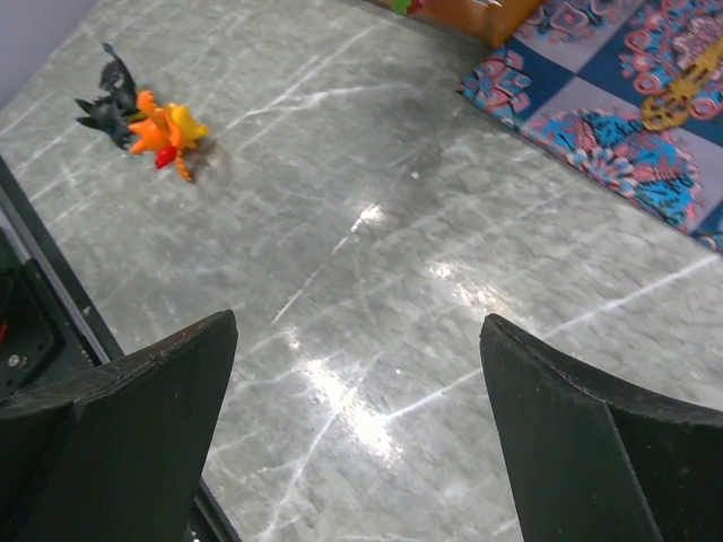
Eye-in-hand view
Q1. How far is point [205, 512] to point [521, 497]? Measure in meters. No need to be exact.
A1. 0.26 m.

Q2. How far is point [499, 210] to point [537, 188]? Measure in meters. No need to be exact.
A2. 0.03 m.

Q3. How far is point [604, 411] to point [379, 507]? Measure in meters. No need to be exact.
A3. 0.22 m.

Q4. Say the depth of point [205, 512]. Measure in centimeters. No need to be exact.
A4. 29 cm.

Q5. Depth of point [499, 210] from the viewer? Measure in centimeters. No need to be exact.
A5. 29 cm.

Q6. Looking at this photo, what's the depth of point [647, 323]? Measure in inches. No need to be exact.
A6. 9 in.

